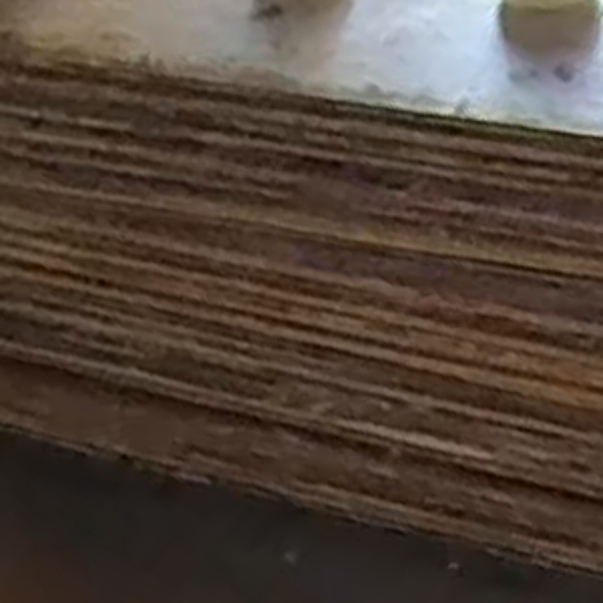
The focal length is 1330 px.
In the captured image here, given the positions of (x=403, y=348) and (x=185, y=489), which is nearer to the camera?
(x=403, y=348)

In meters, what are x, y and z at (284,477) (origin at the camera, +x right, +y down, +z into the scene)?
(-0.007, 0.074, 0.572)

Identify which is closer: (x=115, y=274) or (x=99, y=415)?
(x=115, y=274)

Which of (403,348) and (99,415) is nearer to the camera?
(403,348)

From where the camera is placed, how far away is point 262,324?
49.5cm

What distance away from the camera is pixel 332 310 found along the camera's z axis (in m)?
0.472

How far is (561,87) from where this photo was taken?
40.0 centimetres

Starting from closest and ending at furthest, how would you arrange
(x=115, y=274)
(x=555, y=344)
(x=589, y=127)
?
(x=589, y=127) → (x=555, y=344) → (x=115, y=274)

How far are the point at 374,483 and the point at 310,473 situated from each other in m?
0.029

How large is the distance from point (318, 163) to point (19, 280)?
0.157m

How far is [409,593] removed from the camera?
55.0cm

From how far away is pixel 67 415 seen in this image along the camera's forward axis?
0.611m

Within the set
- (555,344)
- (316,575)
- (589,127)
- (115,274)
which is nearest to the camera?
(589,127)

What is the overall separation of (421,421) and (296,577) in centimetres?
10.2

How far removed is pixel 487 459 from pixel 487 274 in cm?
9.8

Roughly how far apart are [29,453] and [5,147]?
17.9cm

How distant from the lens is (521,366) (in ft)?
1.485

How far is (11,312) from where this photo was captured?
556mm

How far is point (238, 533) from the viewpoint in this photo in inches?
22.80

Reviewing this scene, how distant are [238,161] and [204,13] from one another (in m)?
0.052

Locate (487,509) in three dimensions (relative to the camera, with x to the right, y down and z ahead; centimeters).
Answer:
(7.4, 8.3, 53.3)

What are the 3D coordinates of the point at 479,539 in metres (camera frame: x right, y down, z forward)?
(0.073, 0.097, 0.546)

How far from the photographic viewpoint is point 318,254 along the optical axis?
0.458 meters
